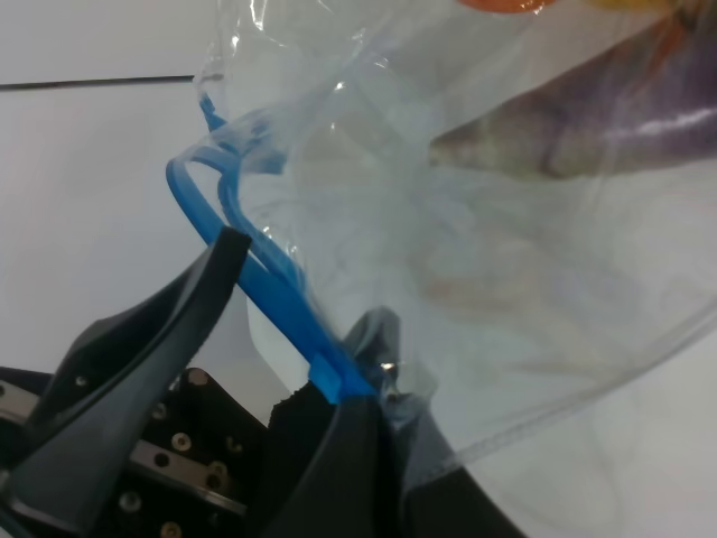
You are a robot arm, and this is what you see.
Is the spot at (561, 492) nearer than 50 cm to the camera or not? Return JSON.
Answer: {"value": true}
Distance of the spot at (70, 188) relative to the spot at (578, 270), in cm? Return JSON.
Answer: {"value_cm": 66.0}
Would you say the spot at (70, 188) or the spot at (578, 270) is farther from the camera? Return JSON.
Answer: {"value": "spot at (70, 188)"}
Note to self: check how much farther the spot at (27, 122) is from the camera than the spot at (575, 275). [cm] Return JSON.
Answer: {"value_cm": 45.0}
Depth reading at the spot at (83, 228), in cm? Return JSON.
Answer: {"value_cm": 81.2}
What's the depth of the spot at (73, 319) in this frame, in cm? Return JSON.
Answer: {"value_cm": 84.8}
Length of the straight line joining the spot at (73, 319) and the spot at (575, 275), in cm? Return JSON.
Answer: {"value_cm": 71.1}
